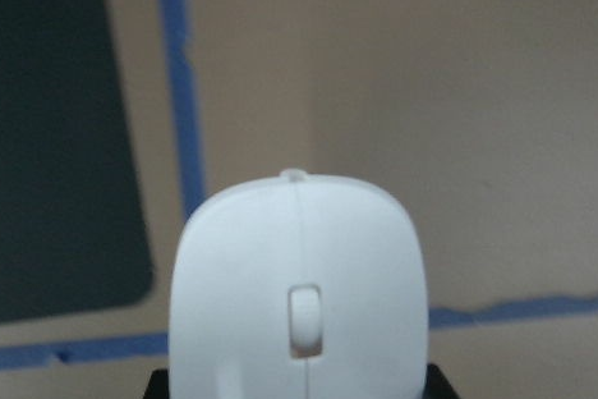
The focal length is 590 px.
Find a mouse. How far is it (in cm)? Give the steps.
Pixel: (299, 335)
Opposite edges: (169, 328), (427, 328)
Size in pixels = 427 − 169 = 258 px
Physical size ≈ 5.7 cm
Distance = focal length × physical size / size in pixels = 590 × 5.7 / 258 = 13.0 cm
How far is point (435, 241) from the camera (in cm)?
24.0
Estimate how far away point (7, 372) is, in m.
0.234
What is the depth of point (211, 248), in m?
0.125
